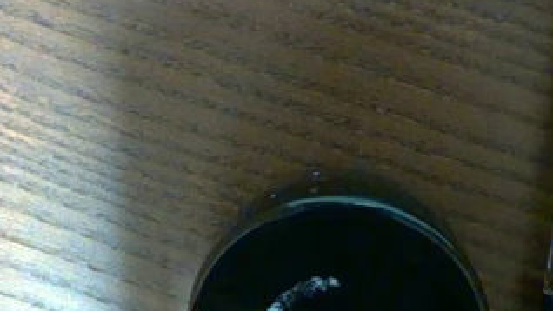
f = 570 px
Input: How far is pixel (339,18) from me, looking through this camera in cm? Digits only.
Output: 9.2
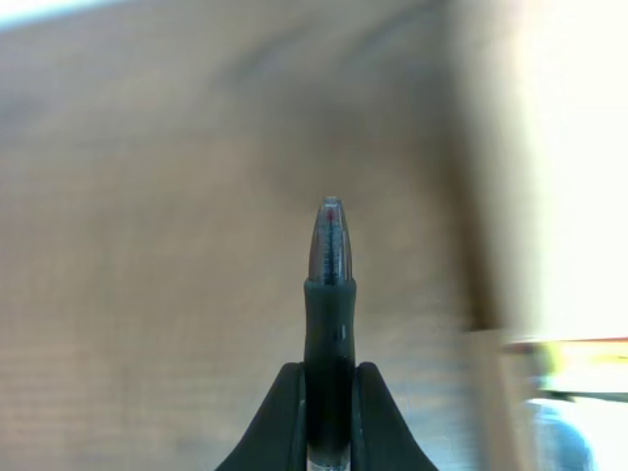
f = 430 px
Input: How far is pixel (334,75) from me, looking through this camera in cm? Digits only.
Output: 30.1
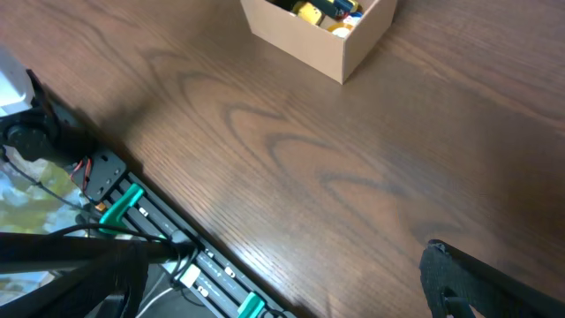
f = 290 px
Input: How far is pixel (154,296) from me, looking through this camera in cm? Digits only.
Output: 38.7
